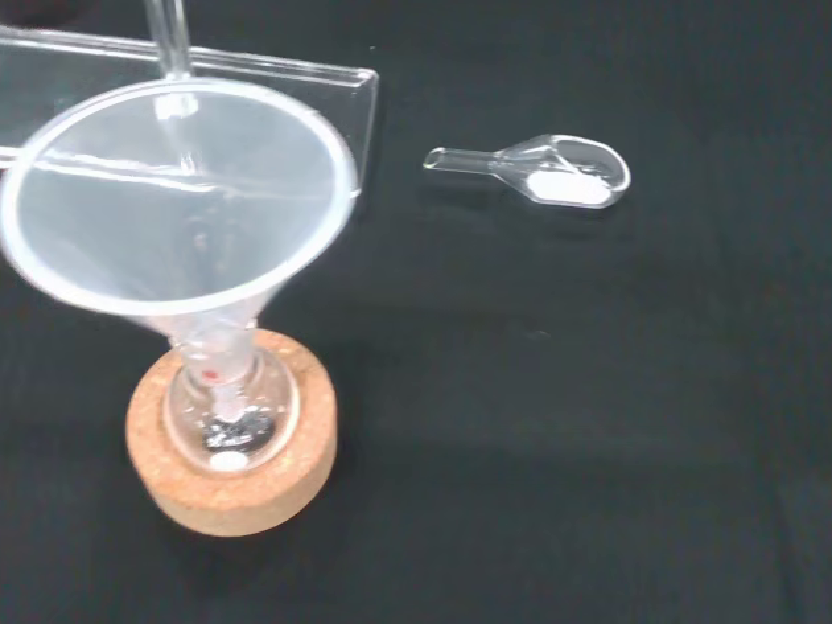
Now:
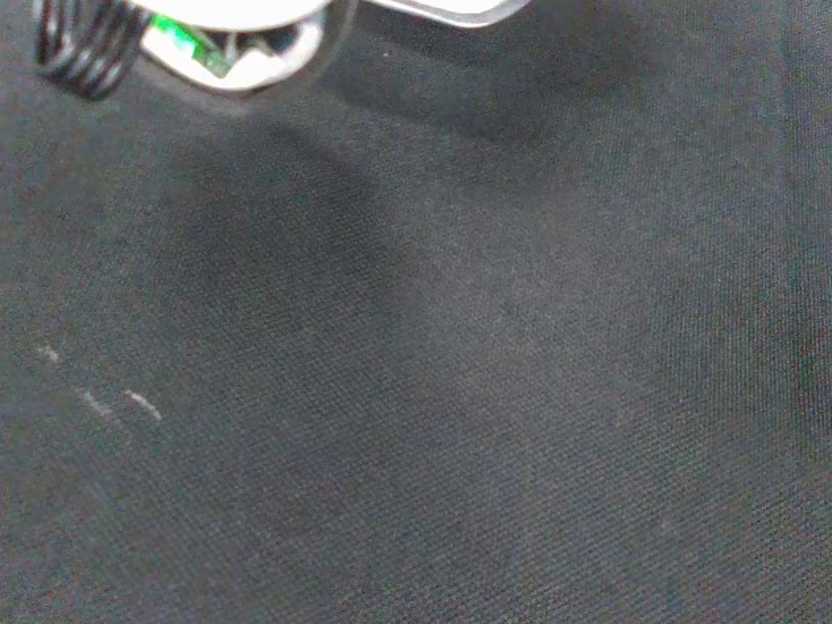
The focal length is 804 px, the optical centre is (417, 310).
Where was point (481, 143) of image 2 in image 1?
[619, 237]
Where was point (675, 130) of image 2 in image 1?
[684, 221]
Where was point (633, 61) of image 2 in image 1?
[663, 199]
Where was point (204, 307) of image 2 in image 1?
[553, 300]
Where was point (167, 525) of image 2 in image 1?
[566, 356]
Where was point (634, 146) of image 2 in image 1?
[671, 229]
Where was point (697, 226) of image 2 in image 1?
[699, 252]
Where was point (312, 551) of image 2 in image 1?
[607, 358]
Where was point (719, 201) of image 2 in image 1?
[704, 242]
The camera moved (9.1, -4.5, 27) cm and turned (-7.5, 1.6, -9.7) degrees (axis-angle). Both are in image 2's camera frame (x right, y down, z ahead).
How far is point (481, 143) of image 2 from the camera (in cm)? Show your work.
Same point in image 1: (619, 237)
Lens distortion: small
Without the rotation = (619, 237) rotated by (7.5, -1.6, 9.7) degrees = (617, 164)
Parallax in x = 617 - 481 = 136 px
Pixels from centre = 617 - 417 = 200 px
Depth = (focal length × move right - pixels from centre × move ahead) / parallax = (804 × 9.1 - 200 × 27) / 136 = (7316.4 - 5400) / 136 = 1916.4 / 136 = 14.1 cm
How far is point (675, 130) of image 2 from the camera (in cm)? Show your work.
Same point in image 1: (684, 221)
Lens distortion: small
Without the rotation = (684, 221) rotated by (7.5, -1.6, 9.7) degrees = (685, 160)
Parallax in y = 160 - 130 = 30 px
Pixels from centre = 160 - 310 = -150 px
Depth = (focal length × move down - pixels from centre × move ahead) / parallax = (804 × (-4.5) - (-150) × 27) / 30 = (-3618 - (-4050)) / 30 = 432 / 30 = 14.4 cm
